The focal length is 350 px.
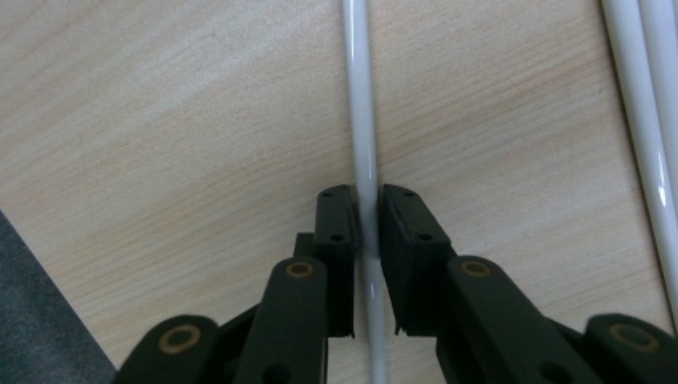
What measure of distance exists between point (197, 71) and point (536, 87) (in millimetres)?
97

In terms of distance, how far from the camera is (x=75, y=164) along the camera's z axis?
0.352 feet

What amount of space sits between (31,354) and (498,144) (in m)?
1.247

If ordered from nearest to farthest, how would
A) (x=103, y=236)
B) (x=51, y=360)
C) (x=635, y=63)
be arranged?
1. (x=635, y=63)
2. (x=103, y=236)
3. (x=51, y=360)

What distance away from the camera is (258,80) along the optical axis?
10.0 cm

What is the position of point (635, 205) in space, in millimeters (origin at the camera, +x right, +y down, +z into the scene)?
(91, 4, 106)

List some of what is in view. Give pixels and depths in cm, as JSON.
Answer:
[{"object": "thin white chopstick", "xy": [362, 120], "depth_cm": 10.0}]

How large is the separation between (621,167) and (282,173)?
0.102m

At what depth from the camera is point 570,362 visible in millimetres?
47

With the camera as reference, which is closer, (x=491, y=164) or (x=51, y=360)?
(x=491, y=164)

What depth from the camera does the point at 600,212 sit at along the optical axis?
0.351 ft

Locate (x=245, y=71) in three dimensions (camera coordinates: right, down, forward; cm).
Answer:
(-2.7, -3.5, 9.9)

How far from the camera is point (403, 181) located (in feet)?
0.348

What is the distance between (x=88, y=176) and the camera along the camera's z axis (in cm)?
10.8

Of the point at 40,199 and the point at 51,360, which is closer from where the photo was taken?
the point at 40,199

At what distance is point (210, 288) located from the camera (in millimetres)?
117

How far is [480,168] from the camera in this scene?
10.5cm

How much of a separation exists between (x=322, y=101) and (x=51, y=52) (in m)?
0.079
